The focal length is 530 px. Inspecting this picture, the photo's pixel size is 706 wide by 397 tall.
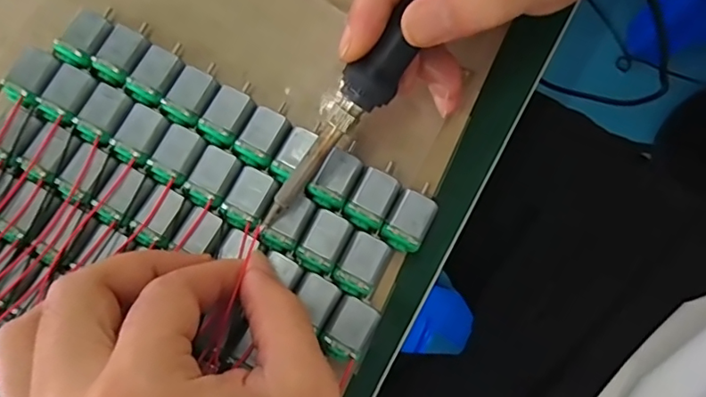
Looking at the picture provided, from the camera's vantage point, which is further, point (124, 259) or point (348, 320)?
point (348, 320)

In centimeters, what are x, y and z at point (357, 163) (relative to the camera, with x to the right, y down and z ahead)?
(0.2, -1.6, 24.4)

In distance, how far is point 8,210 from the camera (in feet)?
0.765

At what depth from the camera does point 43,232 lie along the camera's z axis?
0.232 m

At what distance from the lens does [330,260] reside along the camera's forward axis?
0.234m

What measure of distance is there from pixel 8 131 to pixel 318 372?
17.9 cm

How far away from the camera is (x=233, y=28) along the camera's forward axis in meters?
0.271

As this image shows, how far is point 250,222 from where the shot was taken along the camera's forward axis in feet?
0.776

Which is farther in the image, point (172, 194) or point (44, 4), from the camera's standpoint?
point (44, 4)

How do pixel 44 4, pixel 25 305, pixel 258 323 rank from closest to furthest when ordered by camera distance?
pixel 258 323 → pixel 25 305 → pixel 44 4

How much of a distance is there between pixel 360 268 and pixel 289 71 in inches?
4.15

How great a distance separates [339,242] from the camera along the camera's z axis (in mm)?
237

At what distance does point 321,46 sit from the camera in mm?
271

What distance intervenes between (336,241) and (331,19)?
0.117 m

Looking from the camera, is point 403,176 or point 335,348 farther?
point 403,176

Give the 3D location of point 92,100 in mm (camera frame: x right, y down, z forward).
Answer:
(-118, -45, 243)

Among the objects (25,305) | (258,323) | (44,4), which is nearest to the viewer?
(258,323)

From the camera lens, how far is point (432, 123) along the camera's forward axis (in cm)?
26.4

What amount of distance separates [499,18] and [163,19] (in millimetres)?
170

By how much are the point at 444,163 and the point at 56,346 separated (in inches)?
7.02

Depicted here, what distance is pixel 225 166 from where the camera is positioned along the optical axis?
9.51 inches

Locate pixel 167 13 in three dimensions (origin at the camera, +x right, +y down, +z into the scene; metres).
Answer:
(-0.094, -0.093, 0.270)
